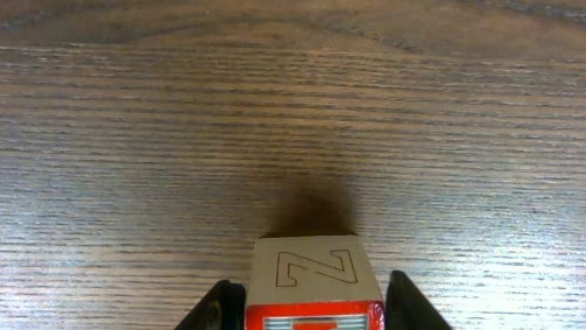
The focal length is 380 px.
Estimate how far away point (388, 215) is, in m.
0.108
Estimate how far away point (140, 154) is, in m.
0.102
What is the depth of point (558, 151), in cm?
10.4
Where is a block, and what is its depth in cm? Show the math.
Location: (315, 301)
Endpoints: (247, 305), (382, 305)
Apparent size = 382 − 247 = 135 px
True size ≈ 2.9 cm
Depth = focal length × true size / apparent size = 380 × 2.9 / 135 = 8.2 cm
